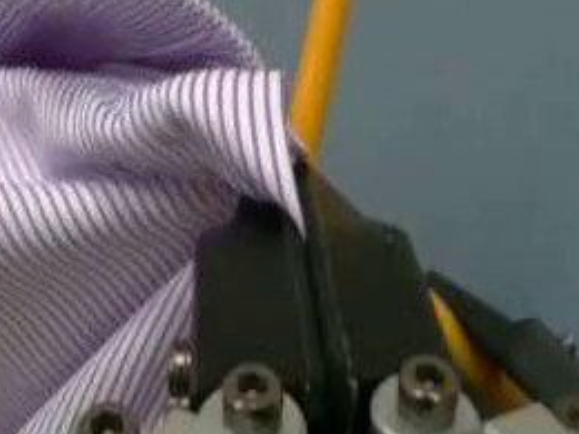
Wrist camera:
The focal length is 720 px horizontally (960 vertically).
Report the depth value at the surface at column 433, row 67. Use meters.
0.617 meters
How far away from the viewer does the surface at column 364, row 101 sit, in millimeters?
609 millimeters
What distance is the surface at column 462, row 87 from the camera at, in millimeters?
631 millimeters
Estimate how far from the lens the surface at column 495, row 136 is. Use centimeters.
65.4 centimeters
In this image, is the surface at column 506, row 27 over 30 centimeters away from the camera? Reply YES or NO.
YES
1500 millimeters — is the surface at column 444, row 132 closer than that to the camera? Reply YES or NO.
YES
